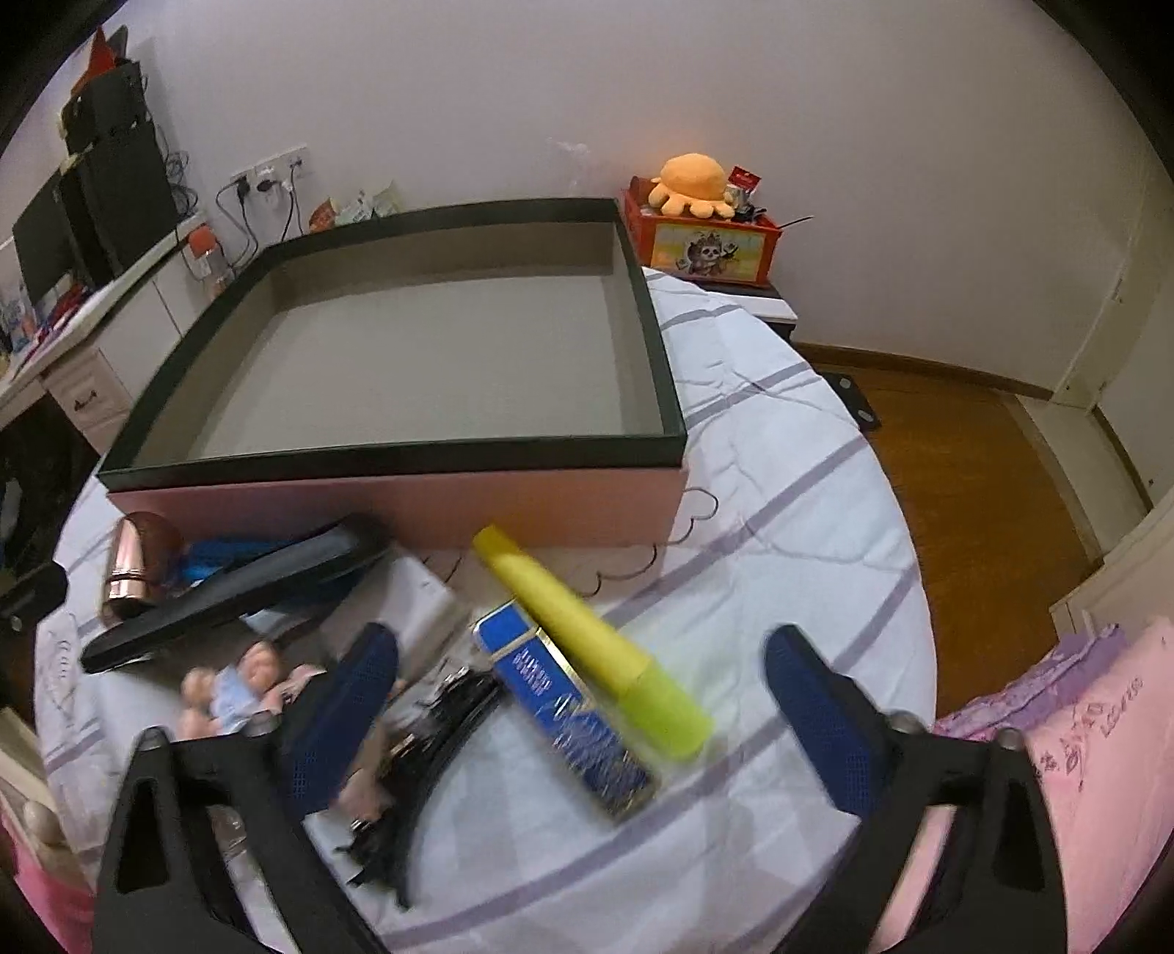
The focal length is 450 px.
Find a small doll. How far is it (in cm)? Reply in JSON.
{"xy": [235, 690], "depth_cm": 10.6}
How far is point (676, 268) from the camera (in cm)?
88.6
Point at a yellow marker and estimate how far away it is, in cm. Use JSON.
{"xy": [587, 646], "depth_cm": 13.5}
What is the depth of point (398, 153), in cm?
76.4
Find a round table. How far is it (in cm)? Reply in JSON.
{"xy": [807, 456], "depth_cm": 20.5}
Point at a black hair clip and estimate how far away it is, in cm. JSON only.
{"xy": [417, 764], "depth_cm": 12.1}
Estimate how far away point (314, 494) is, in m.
0.14
